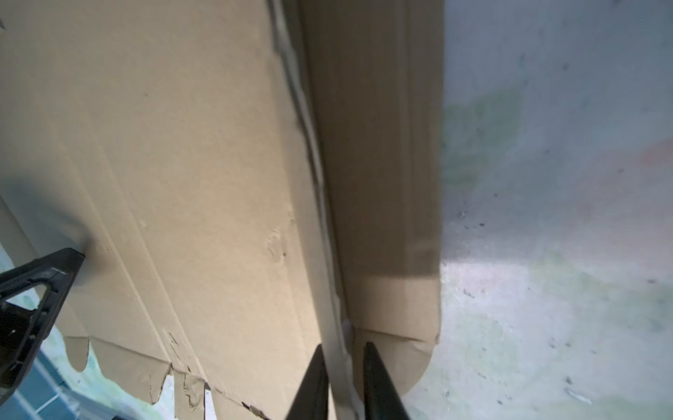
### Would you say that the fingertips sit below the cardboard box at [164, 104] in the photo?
Yes.

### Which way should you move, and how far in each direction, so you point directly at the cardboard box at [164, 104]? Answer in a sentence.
Correction is 8.0 cm left and 8.3 cm up.

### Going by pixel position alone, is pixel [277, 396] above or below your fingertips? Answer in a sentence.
Pixel [277, 396] appears below the fingertips in the picture.

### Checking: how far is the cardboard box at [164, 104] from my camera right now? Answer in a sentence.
I'd estimate 10.9 cm.

